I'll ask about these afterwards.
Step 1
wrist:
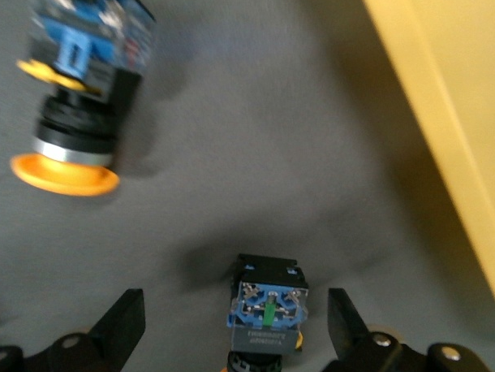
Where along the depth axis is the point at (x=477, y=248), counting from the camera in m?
0.150

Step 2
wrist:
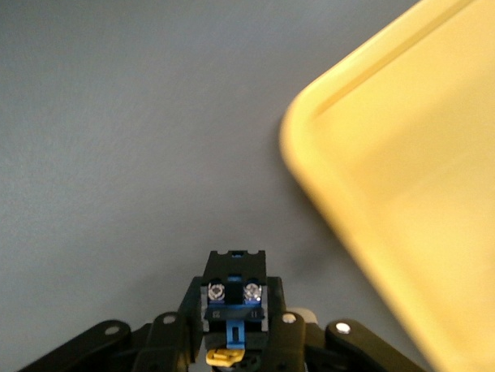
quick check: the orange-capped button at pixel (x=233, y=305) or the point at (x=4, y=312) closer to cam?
orange-capped button at pixel (x=233, y=305)

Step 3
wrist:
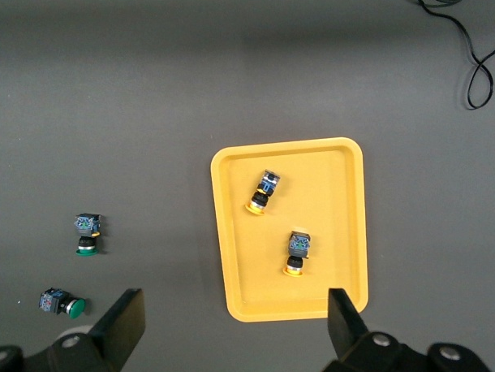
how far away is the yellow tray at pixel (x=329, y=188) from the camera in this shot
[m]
0.579

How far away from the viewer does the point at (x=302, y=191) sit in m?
0.584

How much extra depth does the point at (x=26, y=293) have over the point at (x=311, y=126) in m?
0.092

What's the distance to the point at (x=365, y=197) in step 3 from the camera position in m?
0.579

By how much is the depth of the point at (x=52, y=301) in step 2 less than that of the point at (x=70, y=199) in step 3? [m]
0.364

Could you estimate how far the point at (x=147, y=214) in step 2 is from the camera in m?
0.242

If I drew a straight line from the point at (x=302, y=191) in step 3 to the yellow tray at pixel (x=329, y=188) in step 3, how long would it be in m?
0.049

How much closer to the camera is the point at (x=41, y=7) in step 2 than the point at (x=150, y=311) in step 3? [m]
0.438

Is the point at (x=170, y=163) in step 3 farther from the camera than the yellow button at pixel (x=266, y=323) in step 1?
Yep.

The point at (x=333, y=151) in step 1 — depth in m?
0.163

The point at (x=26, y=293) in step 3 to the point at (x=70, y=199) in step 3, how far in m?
0.236

